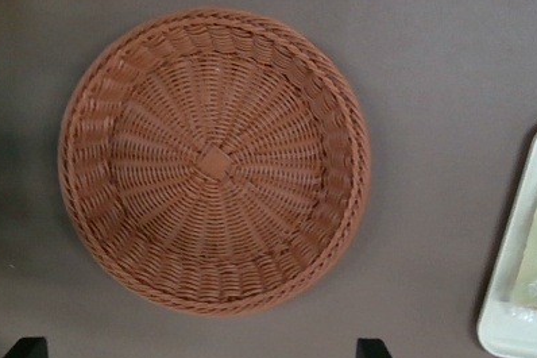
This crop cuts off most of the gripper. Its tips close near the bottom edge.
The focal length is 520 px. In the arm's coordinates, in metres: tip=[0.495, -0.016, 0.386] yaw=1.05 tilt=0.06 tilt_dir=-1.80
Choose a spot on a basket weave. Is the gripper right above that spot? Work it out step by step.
Basket weave: at (216, 151)
Going straight down, the gripper lands at: (251, 163)
Error right in the picture ≈ -0.036 m
Error up in the picture ≈ 0.012 m
Picture right, in the arm's axes = (cos(yaw), sin(yaw)) = (cos(1.05), sin(1.05)) = (0.498, 0.867)
Picture up, in the arm's axes = (-sin(yaw), cos(yaw)) = (-0.867, 0.498)
Move = error right · picture right + error up · picture up = -0.036 · (0.498, 0.867) + 0.012 · (-0.867, 0.498) = (-0.028, -0.025) m
Goal = tip + move = (0.495, -0.016) + (-0.028, -0.025) = (0.467, -0.041) m
Distance to move = √((-0.028)² + (-0.025)²) = 0.038 m
Lined up (within 0.02 m)? 0.038 ≥ 0.02, so no
